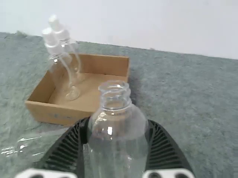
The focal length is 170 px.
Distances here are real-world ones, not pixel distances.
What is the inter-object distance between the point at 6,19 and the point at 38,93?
0.401m

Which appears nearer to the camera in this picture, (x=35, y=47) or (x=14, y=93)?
(x=14, y=93)

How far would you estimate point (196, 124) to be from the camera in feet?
1.140

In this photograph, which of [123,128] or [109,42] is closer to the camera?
[123,128]

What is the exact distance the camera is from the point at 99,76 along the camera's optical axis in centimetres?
44.5

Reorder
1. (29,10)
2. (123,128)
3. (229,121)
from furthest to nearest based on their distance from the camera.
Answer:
1. (29,10)
2. (229,121)
3. (123,128)

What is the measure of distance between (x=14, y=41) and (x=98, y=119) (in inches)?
23.95

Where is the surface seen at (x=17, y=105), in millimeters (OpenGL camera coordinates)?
(-229, -36, -368)

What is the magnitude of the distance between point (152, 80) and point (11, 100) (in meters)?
0.339

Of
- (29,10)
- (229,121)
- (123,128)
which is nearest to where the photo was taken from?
(123,128)

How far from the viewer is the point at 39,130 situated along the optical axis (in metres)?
0.323

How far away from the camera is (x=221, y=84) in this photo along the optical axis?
0.424 metres

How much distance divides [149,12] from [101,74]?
0.709 ft

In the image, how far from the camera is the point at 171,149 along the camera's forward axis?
3.63 inches

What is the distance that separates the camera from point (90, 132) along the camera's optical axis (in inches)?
4.56

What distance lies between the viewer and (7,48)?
1.792 ft

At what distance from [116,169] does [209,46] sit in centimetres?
51.4

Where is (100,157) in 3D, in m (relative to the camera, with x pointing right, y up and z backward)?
(-0.015, -0.048, -0.117)

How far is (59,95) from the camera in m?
0.396

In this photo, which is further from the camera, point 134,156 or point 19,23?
point 19,23

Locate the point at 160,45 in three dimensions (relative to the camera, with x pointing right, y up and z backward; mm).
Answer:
(120, 139, -523)

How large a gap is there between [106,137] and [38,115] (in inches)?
10.09

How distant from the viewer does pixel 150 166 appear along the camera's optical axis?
0.275 ft
